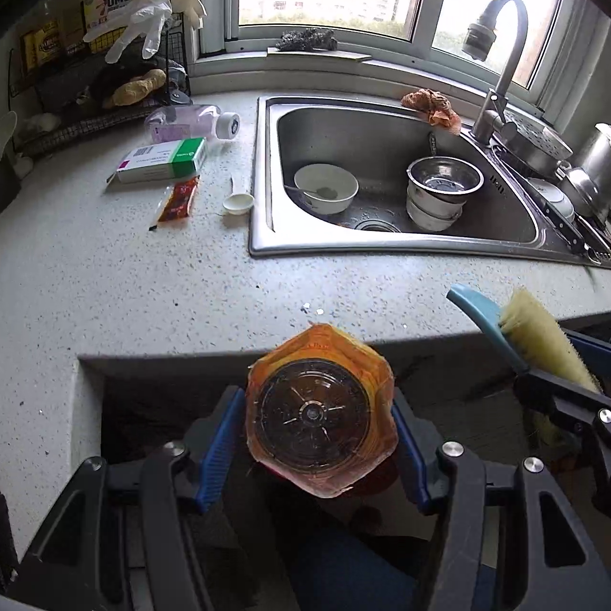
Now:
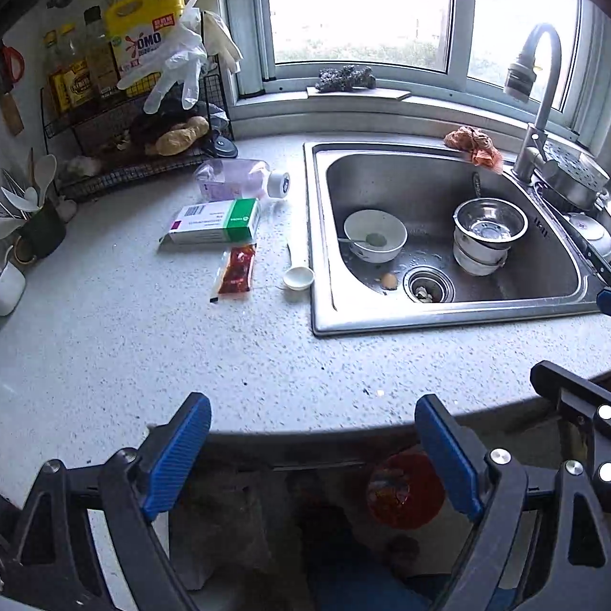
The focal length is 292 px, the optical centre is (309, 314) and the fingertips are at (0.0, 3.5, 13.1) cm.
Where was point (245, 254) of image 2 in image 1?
[187, 186]
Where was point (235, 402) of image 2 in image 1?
[165, 323]
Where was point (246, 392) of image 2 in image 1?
[176, 313]
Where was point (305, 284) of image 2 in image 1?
[244, 208]
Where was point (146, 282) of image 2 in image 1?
[90, 219]
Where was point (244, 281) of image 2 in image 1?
[183, 208]
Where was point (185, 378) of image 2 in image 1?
[117, 304]
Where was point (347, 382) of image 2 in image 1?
[284, 301]
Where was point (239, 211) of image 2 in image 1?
[185, 148]
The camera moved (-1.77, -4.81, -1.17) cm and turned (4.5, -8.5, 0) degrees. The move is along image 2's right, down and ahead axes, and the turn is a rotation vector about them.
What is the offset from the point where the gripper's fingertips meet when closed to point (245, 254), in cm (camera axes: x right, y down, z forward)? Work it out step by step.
Same point in image 1: (187, 186)
Lens distortion: too large to triangulate
Depth by eye: about 30.7 cm
Right of the camera: about -7.0 cm
Down from the camera: about -6.6 cm
Offset = (right, down, depth) - fingertips = (-7.0, -6.6, 30.7) - (0.0, 3.5, 13.1) = (-7.0, -10.1, 17.6) cm
Is that point where the fingertips would close? no
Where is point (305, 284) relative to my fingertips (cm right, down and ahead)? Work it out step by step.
Same point in image 1: (244, 208)
Lens distortion: too large to triangulate
Depth by eye: about 27.5 cm
Right of the camera = (x - centre x) * depth / focal length = (305 - 309) * 27.5 / 292 = -0.4 cm
Down from the camera = (y - centre y) * depth / focal length = (284 - 314) * 27.5 / 292 = -2.8 cm
Offset = (right, down, depth) - fingertips = (-0.4, -2.8, 27.5) - (0.0, 3.5, 13.1) = (-0.4, -6.3, 14.4) cm
Is that point where the fingertips would close? no
